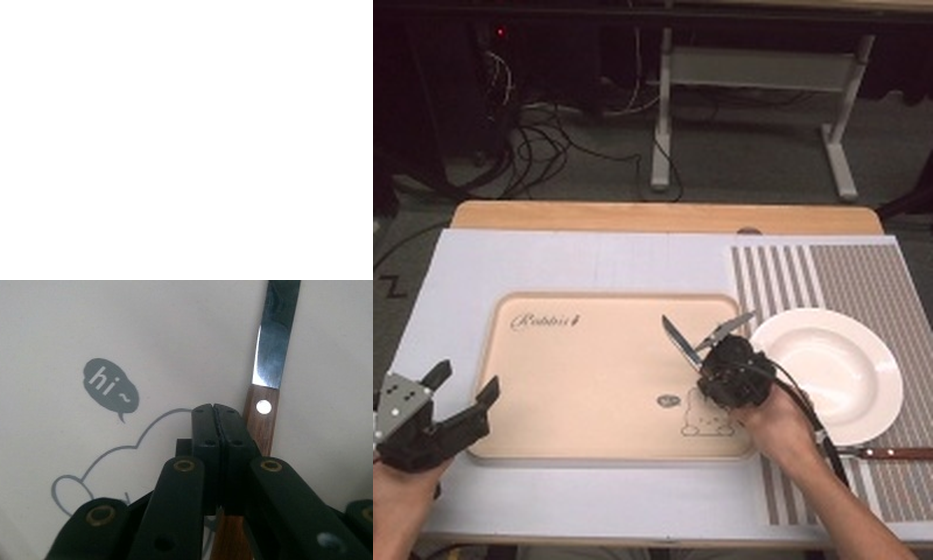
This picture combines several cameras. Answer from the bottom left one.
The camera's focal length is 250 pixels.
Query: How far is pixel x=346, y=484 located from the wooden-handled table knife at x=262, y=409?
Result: Straight line: 48 millimeters.
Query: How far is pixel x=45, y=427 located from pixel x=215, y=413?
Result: Straight line: 76 millimeters.
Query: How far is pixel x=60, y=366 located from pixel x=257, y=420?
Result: Straight line: 93 millimeters.
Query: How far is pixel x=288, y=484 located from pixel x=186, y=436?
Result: Straight line: 55 millimeters.
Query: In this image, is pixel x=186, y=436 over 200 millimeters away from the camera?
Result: no
